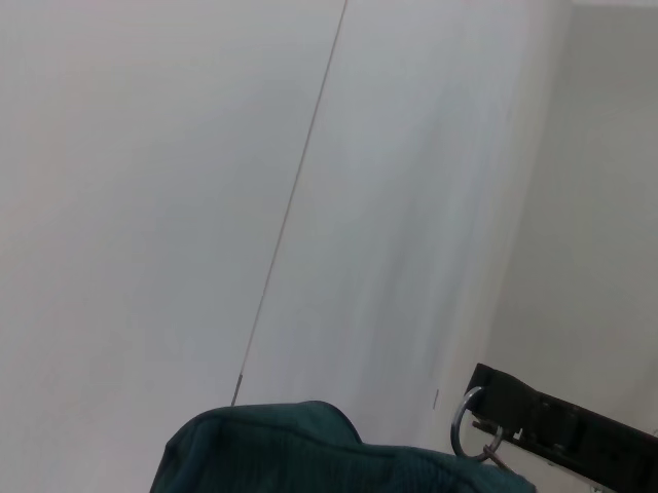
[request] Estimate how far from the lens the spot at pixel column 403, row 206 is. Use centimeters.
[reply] I'd estimate 91.5 cm.
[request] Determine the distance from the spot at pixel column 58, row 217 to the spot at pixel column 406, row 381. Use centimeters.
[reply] About 77.9 cm apart.
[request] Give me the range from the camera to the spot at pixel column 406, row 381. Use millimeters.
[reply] Roughly 1088 mm.
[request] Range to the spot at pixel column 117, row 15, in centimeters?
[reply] I'd say 43.5 cm.
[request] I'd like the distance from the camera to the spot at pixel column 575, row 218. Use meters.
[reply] It's about 1.516 m away.
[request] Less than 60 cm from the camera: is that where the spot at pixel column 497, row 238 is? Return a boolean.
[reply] false
